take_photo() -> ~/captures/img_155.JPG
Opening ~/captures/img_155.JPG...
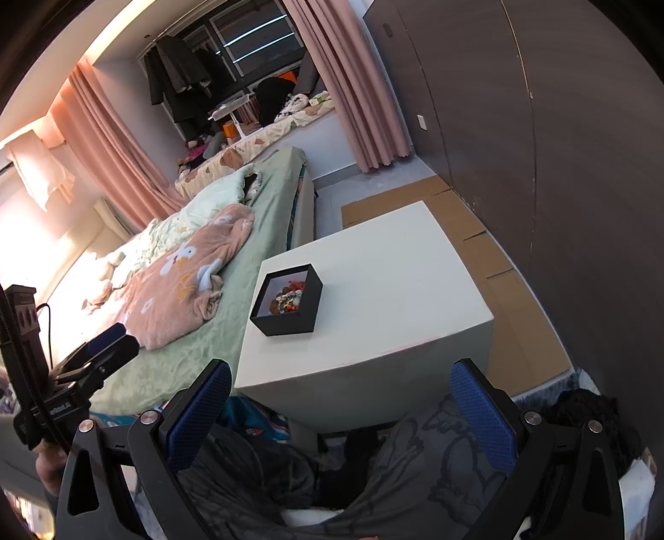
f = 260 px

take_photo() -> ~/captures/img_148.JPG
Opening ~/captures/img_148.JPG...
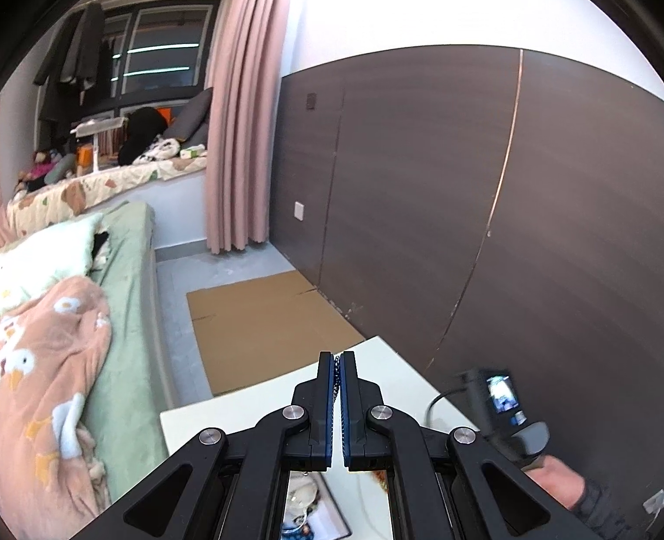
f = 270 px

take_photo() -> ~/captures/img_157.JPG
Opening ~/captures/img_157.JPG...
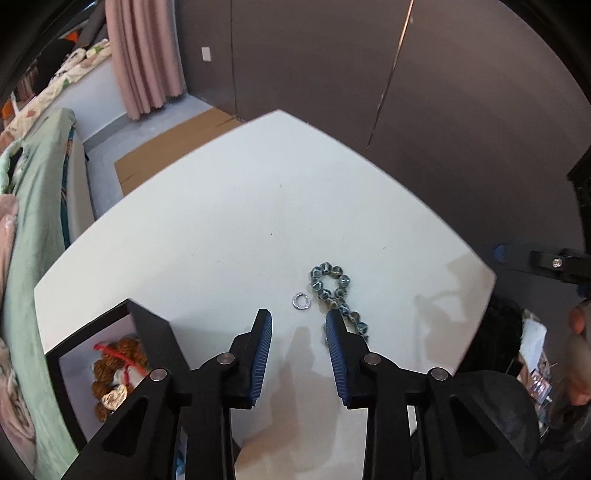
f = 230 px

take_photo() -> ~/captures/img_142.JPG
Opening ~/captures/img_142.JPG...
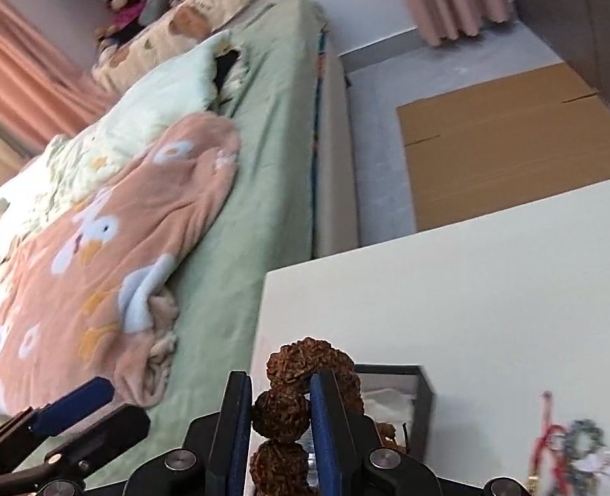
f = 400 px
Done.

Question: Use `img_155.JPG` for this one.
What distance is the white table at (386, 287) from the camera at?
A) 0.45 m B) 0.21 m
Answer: A) 0.45 m

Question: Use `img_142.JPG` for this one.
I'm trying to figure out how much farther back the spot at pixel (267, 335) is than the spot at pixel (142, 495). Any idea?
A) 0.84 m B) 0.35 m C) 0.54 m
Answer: B) 0.35 m

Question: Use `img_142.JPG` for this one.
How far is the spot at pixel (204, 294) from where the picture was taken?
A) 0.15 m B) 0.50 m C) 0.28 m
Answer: B) 0.50 m

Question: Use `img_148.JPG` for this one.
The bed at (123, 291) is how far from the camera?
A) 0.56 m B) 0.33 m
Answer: A) 0.56 m

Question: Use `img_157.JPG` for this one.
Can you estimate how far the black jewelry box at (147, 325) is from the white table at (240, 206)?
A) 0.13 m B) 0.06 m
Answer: A) 0.13 m

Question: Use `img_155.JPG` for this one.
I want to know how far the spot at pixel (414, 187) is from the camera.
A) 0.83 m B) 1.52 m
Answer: B) 1.52 m

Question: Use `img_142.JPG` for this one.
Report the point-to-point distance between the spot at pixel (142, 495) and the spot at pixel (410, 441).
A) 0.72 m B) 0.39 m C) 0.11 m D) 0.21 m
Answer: D) 0.21 m

